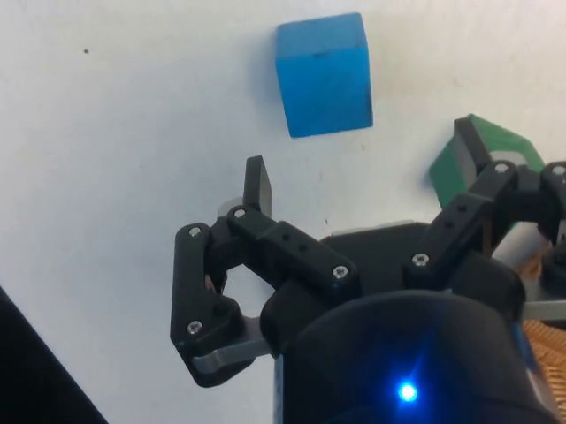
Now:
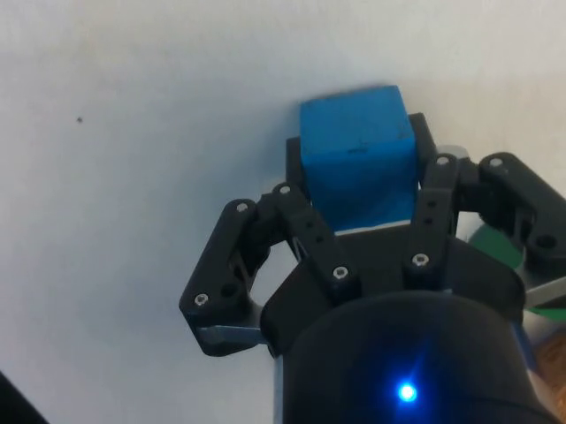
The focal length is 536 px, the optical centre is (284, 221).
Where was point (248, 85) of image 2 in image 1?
[231, 17]
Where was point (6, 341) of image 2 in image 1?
[22, 268]
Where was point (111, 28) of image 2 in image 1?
out of view
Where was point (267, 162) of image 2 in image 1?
[249, 91]
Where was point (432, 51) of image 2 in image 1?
out of view
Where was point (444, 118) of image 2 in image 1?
[401, 48]
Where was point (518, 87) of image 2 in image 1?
[463, 19]
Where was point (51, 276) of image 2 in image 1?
[63, 203]
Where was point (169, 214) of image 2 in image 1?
[165, 141]
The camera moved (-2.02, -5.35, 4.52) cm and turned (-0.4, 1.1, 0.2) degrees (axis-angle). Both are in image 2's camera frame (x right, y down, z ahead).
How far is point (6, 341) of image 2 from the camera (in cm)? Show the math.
Match in image 1: (22, 268)
Lens distortion: small
With the camera's turn undone = (22, 268) rotated by (0.4, -1.1, -0.2) degrees = (9, 266)
Shift in y = 266 - 341 = -75 px
Pixels from centre = 266 - 221 = 45 px
Depth = (focal length · move down - pixels from centre · move ahead) / shift = (536 · (-5.35) - 45 · 4.52) / (-75) = (-2867.6 - 203.4) / (-75) = -3071 / (-75) = 40.9 cm
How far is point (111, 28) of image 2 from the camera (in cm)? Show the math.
Match in image 1: out of view, so can't triangulate
Estimated depth ≈ 25.6 cm
